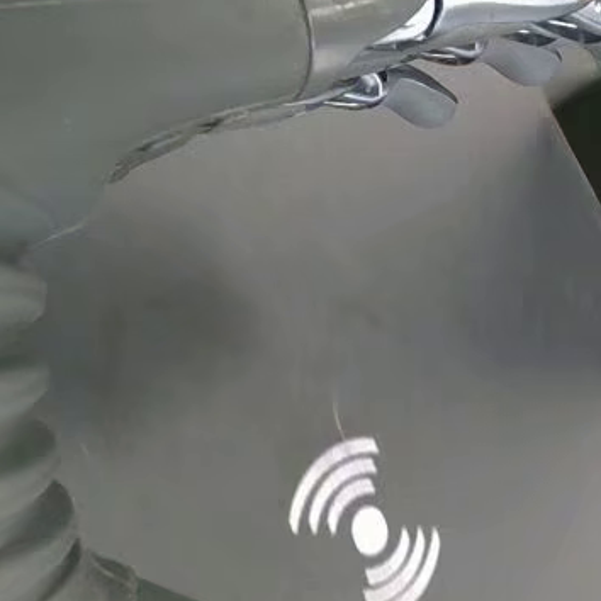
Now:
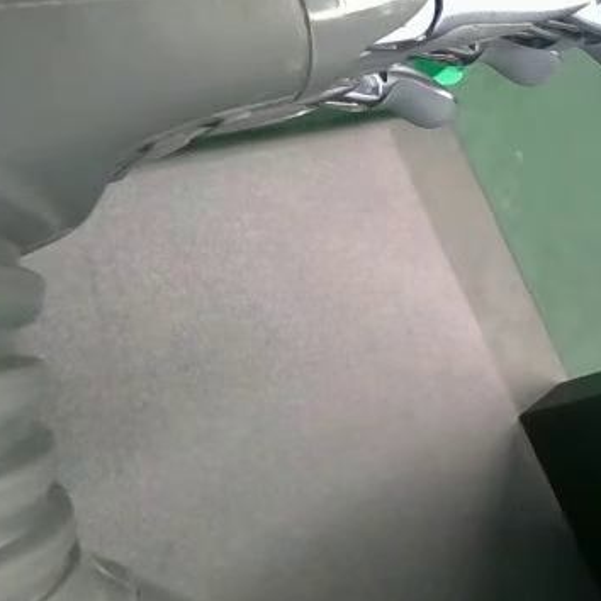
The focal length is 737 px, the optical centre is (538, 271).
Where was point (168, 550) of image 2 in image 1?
[208, 221]
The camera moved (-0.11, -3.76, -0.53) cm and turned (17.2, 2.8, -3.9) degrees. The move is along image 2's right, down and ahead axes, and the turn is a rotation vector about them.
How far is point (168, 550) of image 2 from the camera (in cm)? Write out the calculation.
In image 1: (208, 221)
Lens distortion: small
Without the rotation = (208, 221) rotated by (-17.2, -2.8, 3.9) degrees = (153, 422)
Disparity in y = 422 - 550 = -128 px
Pixels from centre = 422 - 271 = 151 px
Depth = (focal length * move down - pixels from centre * move ahead) / disparity = (737 * (-3.76) - 151 * (-0.53)) / (-128) = (-2771.12 - (-80.03)) / (-128) = -2691.09 / (-128) = 21.0 cm
